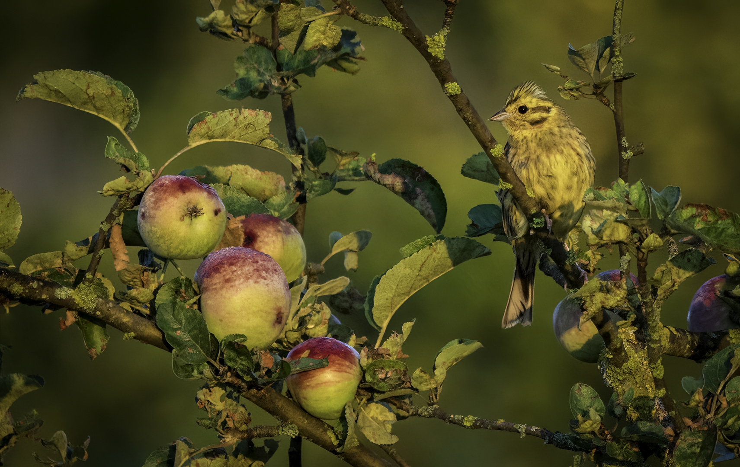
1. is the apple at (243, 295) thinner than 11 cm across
Yes
